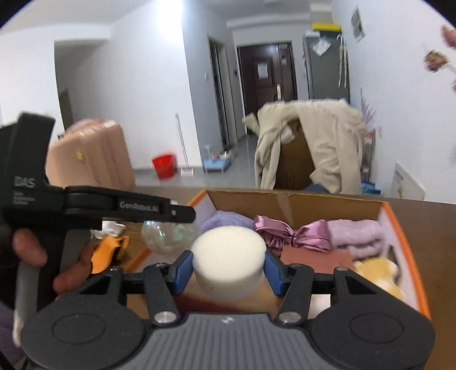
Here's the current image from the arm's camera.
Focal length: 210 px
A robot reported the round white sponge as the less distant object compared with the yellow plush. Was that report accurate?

Yes.

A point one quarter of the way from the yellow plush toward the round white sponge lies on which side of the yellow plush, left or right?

Left.

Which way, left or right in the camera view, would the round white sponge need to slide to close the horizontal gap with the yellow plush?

Right.

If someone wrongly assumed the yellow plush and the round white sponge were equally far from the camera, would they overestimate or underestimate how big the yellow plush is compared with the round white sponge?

Underestimate.

